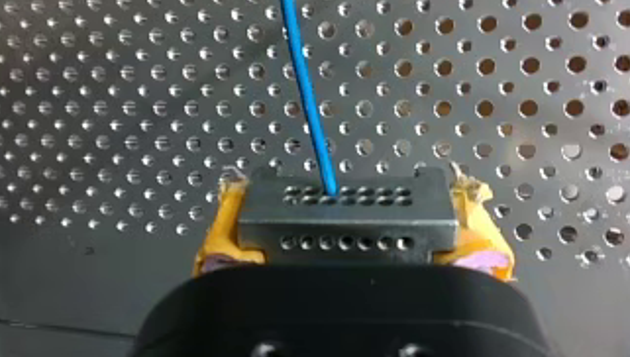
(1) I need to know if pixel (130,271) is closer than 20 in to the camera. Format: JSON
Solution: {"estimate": true}
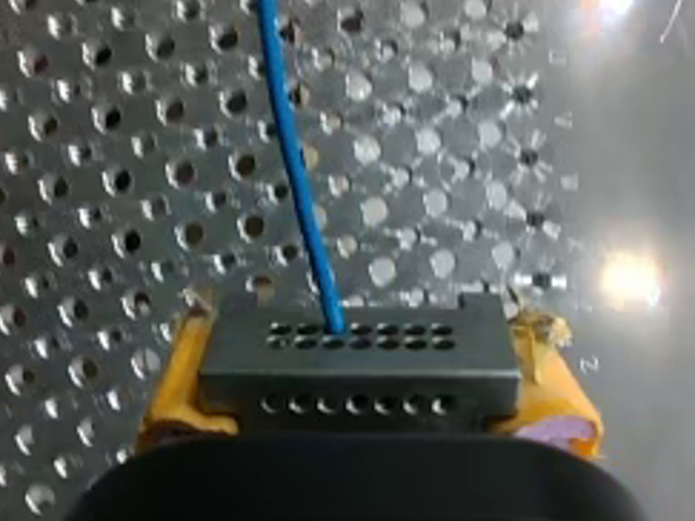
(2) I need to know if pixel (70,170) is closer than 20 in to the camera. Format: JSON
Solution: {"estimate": true}
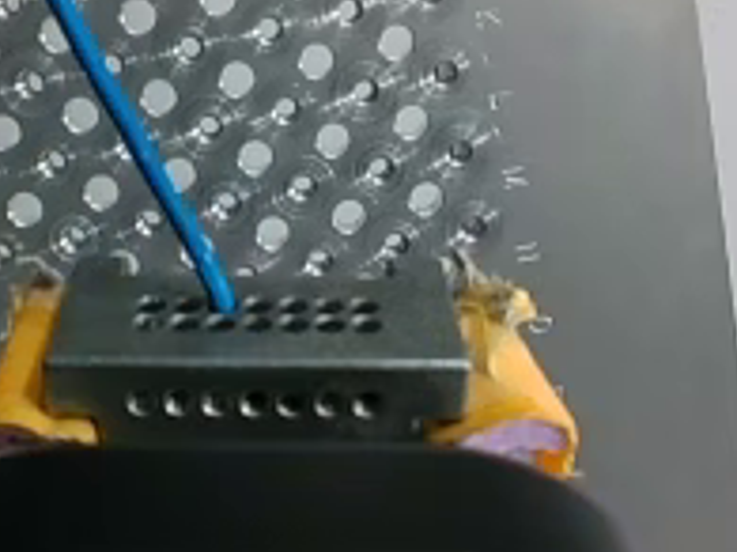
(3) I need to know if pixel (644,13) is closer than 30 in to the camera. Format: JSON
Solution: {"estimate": true}
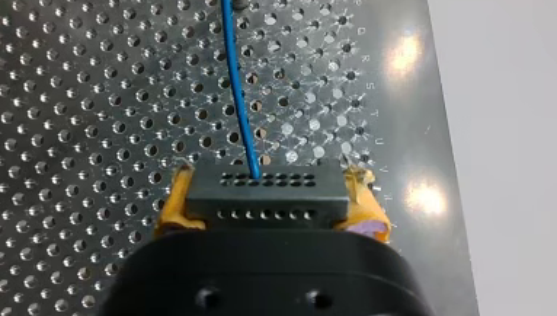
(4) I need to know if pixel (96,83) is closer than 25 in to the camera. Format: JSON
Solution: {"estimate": true}
